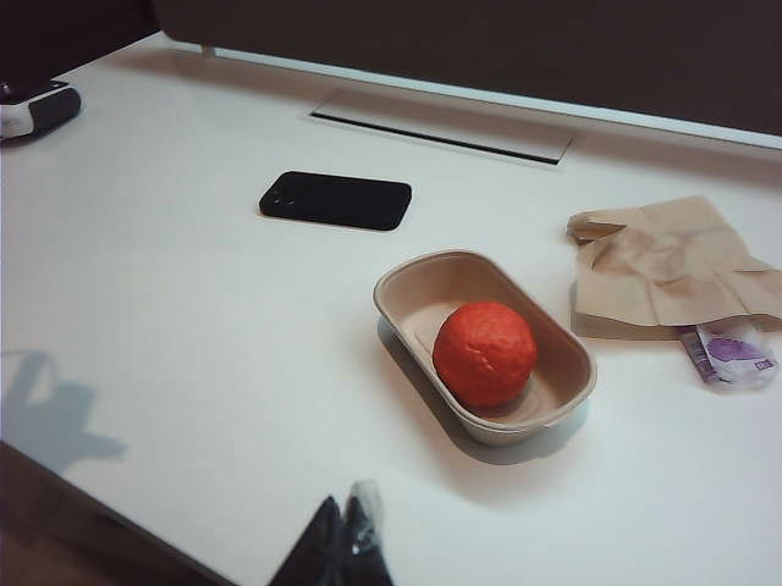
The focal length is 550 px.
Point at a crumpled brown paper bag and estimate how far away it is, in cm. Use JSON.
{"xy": [671, 267], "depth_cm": 49.3}
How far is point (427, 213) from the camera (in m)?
0.620
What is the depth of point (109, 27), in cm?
288.2
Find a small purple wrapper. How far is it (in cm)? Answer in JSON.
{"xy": [733, 352], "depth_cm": 43.8}
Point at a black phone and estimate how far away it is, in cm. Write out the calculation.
Pixel: (336, 199)
Endpoints: (264, 192), (407, 208)
Span in pixels = √((407 − 264)² + (208 − 192)²) = 144 px
Actual span ≈ 17.0 cm
Depth = focal length × actual span / span in pixels = 550 × 17.0 / 144 = 64.9 cm
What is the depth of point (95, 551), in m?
1.119
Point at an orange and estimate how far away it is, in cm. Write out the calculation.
Pixel: (485, 352)
Endpoints: (448, 317), (522, 391)
Span in pixels = √((522 − 448)² + (391 − 317)²) = 105 px
Actual span ≈ 7.4 cm
Depth = focal length × actual span / span in pixels = 550 × 7.4 / 105 = 38.8 cm
